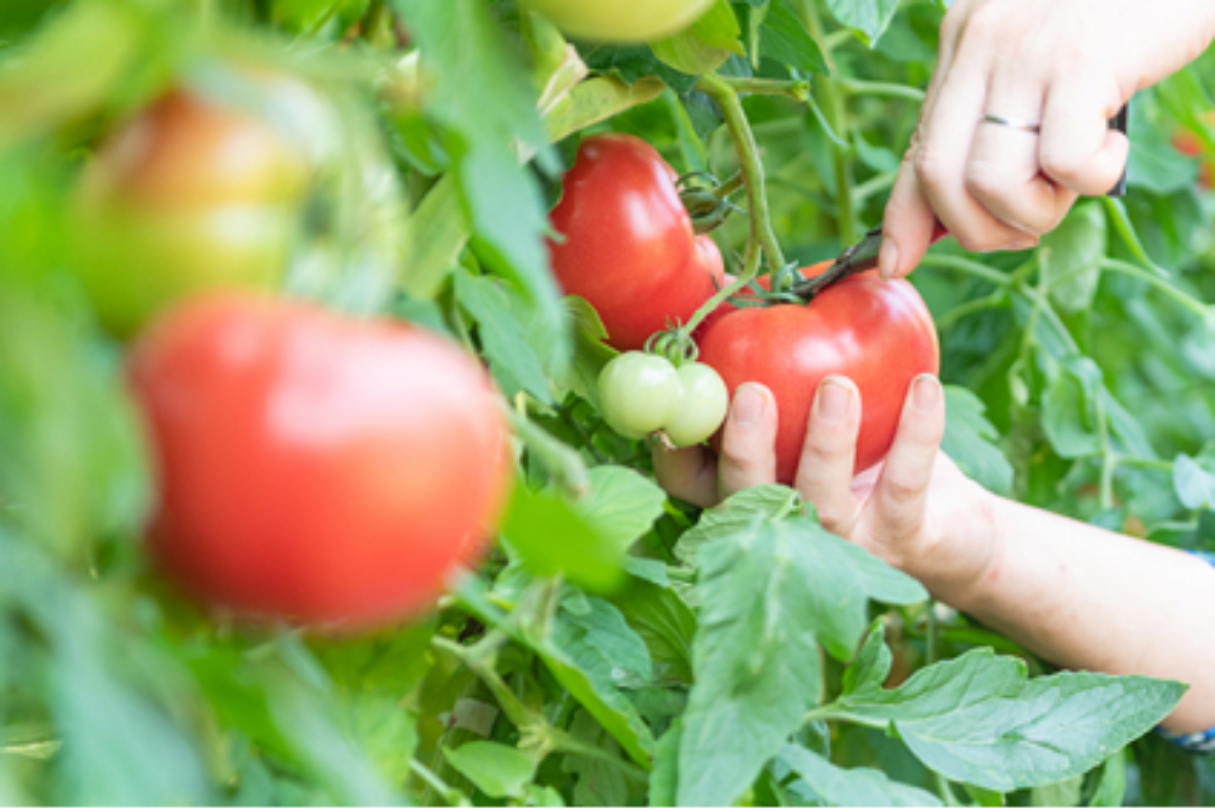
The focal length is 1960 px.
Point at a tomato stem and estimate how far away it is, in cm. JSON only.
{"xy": [748, 168], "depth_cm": 69.3}
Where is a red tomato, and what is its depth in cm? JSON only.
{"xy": [317, 458], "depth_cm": 41.2}
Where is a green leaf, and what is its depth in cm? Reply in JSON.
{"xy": [1038, 728], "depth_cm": 63.7}
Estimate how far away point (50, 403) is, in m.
0.40
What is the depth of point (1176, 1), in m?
0.74
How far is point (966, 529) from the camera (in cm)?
84.6
